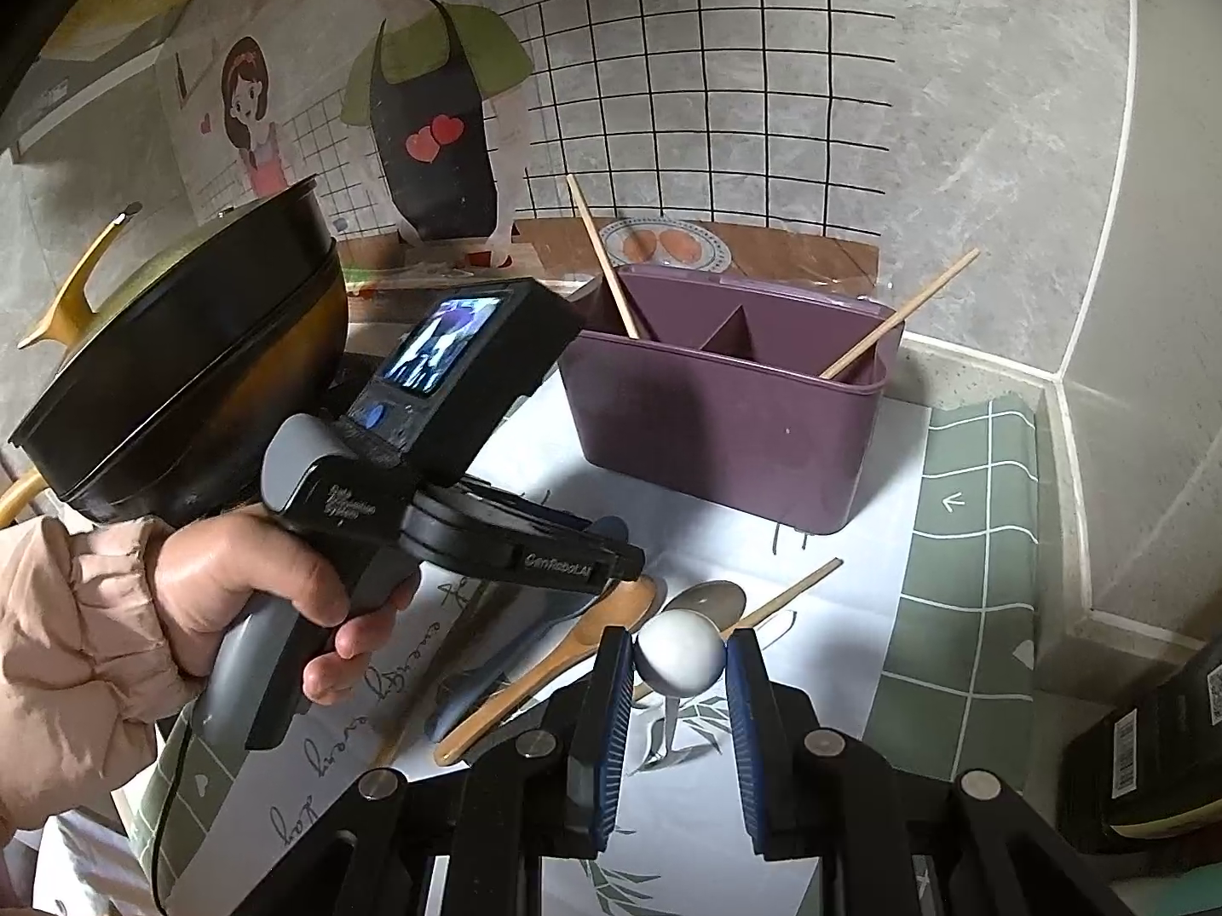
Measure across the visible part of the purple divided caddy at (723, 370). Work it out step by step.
Real span ≈ 13.3 cm
Edges: (689, 493), (749, 279)
Apparent span = √((749 − 689)² + (493 − 279)²) = 222 px
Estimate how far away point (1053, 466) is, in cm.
25.4
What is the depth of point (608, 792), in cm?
7.1
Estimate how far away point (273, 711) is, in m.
0.140
